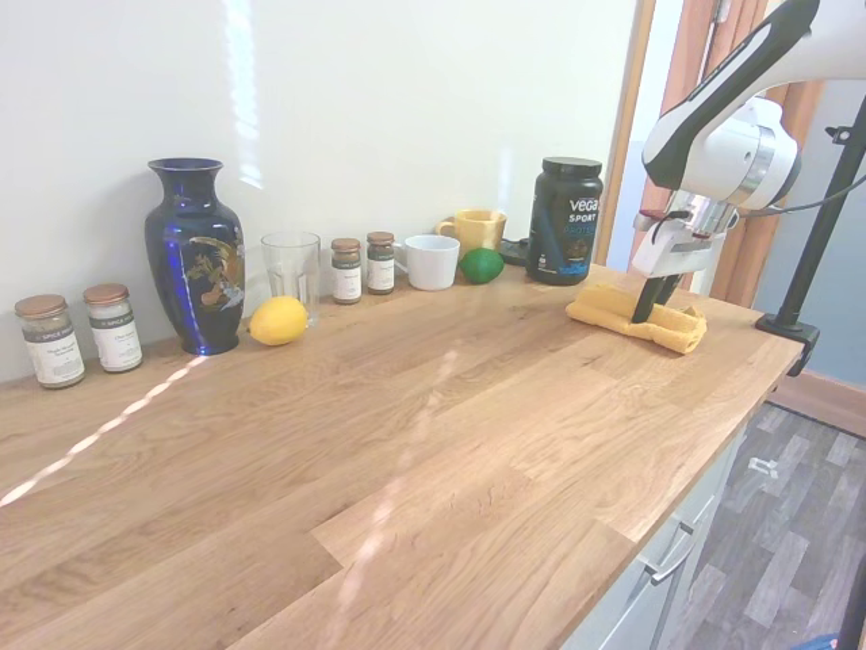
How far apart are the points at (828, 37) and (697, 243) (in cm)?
36.3
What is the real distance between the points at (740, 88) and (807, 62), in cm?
6.0
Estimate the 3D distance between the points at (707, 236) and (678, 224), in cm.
5.5
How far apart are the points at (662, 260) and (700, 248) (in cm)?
11.0
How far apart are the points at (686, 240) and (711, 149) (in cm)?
17.4
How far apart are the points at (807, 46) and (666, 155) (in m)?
0.175
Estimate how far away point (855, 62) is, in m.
0.462
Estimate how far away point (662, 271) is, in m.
0.762
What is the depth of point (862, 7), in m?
0.436
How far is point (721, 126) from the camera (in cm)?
62.3
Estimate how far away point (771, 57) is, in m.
0.497
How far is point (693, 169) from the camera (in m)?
0.635
